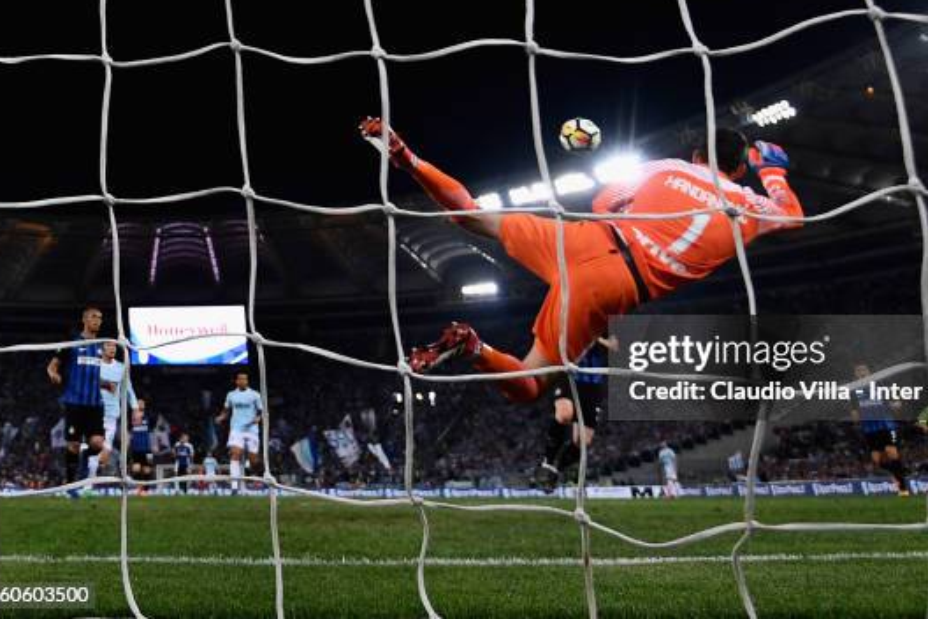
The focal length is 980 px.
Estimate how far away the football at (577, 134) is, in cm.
443.4
